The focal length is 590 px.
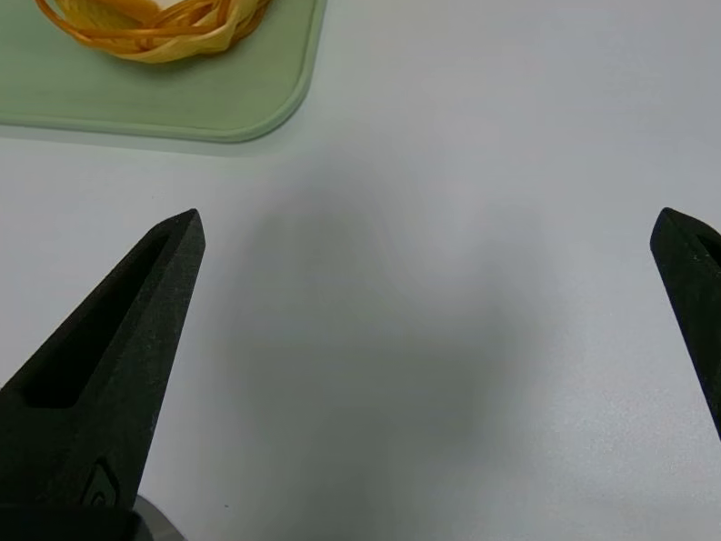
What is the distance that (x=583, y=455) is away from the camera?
0.679ft

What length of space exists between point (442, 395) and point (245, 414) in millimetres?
76

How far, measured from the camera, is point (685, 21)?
24.0 centimetres

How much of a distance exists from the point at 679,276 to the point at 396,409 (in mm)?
134

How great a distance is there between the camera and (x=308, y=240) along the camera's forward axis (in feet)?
0.793

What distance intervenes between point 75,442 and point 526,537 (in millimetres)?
177

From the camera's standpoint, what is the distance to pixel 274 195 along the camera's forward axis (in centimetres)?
24.9

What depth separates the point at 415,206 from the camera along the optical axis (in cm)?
23.8

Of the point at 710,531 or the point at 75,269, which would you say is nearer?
the point at 710,531

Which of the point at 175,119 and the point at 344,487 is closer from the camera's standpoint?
the point at 344,487

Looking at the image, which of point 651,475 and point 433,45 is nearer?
point 651,475

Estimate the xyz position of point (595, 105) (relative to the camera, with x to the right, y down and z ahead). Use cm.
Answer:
(9.7, -6.8, 23.7)

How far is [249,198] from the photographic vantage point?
0.820 ft

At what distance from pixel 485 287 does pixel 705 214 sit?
0.290ft

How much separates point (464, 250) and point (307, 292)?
0.210 feet

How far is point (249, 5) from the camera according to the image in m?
0.241

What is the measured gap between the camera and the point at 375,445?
21.9 centimetres

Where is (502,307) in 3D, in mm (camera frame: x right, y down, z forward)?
(54, 14, 224)

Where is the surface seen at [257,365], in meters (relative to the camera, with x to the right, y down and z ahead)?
(-0.040, 0.037, 0.232)

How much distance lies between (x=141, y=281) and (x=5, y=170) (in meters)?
0.222

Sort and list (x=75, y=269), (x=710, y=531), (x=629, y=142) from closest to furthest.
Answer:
1. (x=710, y=531)
2. (x=629, y=142)
3. (x=75, y=269)

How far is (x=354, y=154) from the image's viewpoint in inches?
9.75

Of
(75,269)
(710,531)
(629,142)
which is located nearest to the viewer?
(710,531)
